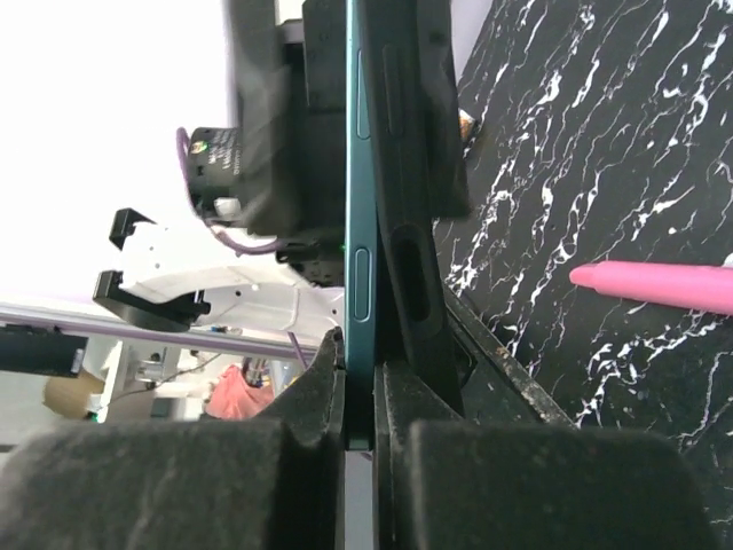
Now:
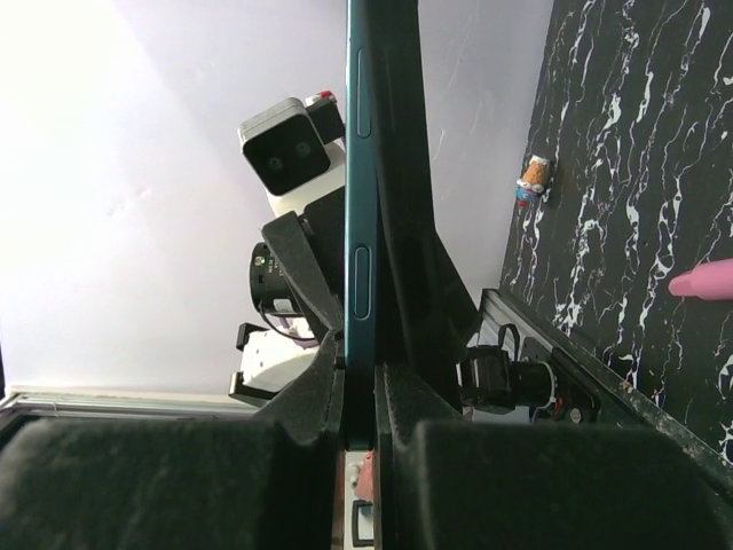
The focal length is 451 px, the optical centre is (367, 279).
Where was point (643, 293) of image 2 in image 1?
[540, 273]
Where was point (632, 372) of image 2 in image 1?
[513, 342]
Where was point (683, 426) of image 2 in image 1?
[547, 395]
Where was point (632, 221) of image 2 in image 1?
[545, 203]
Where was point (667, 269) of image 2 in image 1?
[567, 256]
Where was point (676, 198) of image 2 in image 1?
[592, 192]
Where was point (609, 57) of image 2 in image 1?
[560, 31]
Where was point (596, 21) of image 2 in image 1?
out of view
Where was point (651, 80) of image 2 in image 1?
[595, 69]
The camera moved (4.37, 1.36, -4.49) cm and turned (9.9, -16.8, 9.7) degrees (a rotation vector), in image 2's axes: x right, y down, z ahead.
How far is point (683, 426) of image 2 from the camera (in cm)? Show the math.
In image 1: (547, 395)
Lens distortion: small
With the camera's turn undone = (547, 395) rotated by (-9.9, 16.8, -9.7) degrees = (777, 462)
Disparity in x = 777 − 683 = 94 px
Pixels from centre = 777 − 367 = 410 px
Depth = (focal length × move right − pixels from centre × move ahead) ÷ disparity = (451 × 4.37 − 410 × (-4.49)) ÷ 94 = (1970.87 − (-1840.9)) ÷ 94 = 3811.77 ÷ 94 = 40.6 cm
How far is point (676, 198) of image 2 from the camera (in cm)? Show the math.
In image 1: (592, 192)
Lens distortion: small
With the camera's turn undone = (592, 192) rotated by (-9.9, 16.8, -9.7) degrees = (764, 205)
Disparity in x = 764 − 676 = 88 px
Pixels from centre = 764 − 367 = 397 px
Depth = (focal length × move right − pixels from centre × move ahead) ÷ disparity = (451 × 4.37 − 397 × (-4.49)) ÷ 88 = (1970.87 − (-1782.53)) ÷ 88 = 3753.4 ÷ 88 = 42.7 cm
